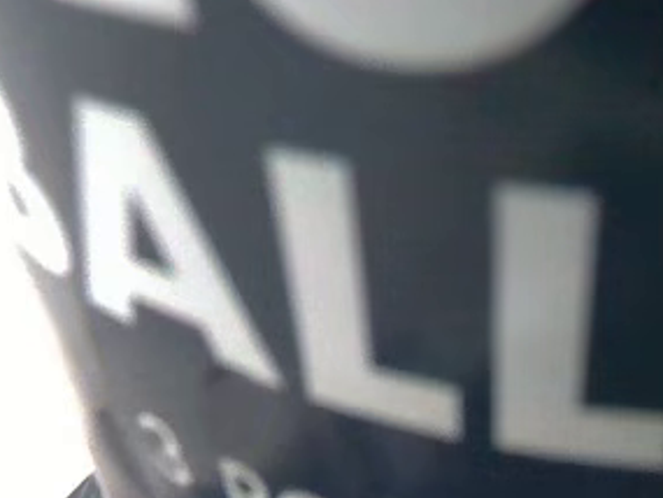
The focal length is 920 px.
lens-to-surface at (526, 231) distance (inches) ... 1.8
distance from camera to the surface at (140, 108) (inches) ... 2.1
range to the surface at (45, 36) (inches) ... 2.1
